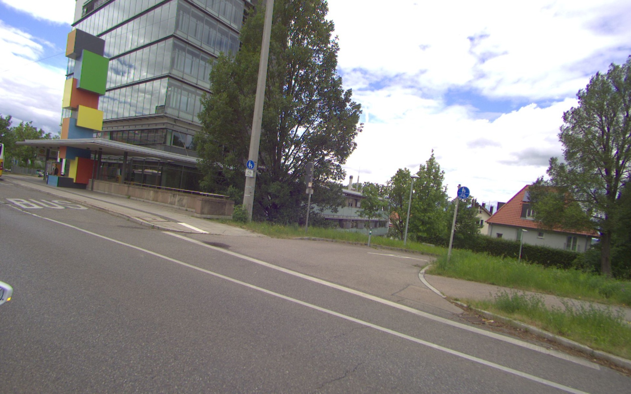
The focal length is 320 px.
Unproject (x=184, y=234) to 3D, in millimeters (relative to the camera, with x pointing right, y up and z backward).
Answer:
(-4435, -913, -10860)

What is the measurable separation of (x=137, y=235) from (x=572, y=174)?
3502cm

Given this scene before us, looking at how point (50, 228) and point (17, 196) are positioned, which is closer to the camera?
point (50, 228)

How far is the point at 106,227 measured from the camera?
33.7 feet

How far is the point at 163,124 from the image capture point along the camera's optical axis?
28.1 meters

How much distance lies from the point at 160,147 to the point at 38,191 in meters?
9.51

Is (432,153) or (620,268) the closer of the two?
(432,153)

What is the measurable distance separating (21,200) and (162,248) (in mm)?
12139

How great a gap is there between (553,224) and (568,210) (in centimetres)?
259

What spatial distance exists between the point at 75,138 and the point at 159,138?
6249 mm

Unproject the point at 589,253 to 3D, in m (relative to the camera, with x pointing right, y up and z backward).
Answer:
(28.23, -4.79, -33.59)

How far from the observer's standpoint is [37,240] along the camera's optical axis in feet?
23.4

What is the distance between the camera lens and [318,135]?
59.0ft

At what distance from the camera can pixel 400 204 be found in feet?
109

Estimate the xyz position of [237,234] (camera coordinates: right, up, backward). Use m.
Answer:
(-3.00, -1.04, -12.32)

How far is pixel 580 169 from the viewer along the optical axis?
27641 millimetres

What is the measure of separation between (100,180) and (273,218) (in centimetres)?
1700

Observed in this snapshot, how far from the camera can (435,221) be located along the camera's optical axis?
26768 millimetres

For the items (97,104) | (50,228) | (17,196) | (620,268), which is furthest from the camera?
(620,268)

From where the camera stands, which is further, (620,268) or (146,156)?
(620,268)

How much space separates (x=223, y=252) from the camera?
336 inches

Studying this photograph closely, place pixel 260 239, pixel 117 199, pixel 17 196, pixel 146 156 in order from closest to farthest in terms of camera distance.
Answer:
pixel 260 239
pixel 17 196
pixel 117 199
pixel 146 156

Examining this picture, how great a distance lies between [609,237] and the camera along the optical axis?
29.9 m
